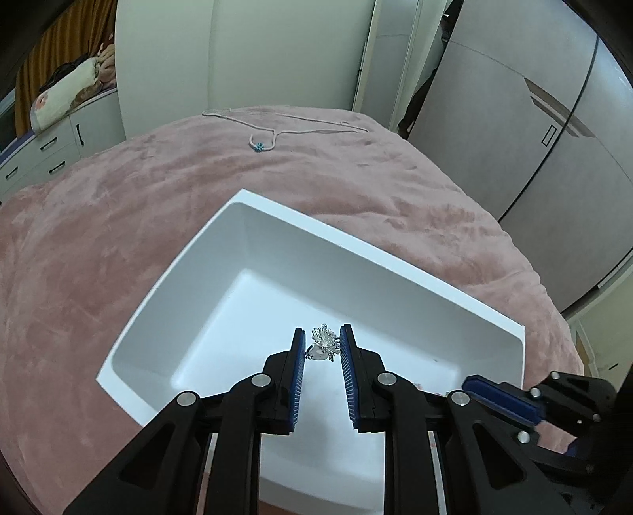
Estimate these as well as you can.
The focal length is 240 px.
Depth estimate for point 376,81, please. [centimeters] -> Roughly 109.1 centimeters.
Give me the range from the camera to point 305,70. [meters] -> Depth: 0.898 meters.
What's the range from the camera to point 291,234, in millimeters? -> The camera is 186 millimeters from point 291,234.
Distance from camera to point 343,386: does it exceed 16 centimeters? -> Yes
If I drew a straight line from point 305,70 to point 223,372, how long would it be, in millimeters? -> ~1304 millimeters
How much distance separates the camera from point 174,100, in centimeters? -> It's roughly 66.9 centimeters from the lens.
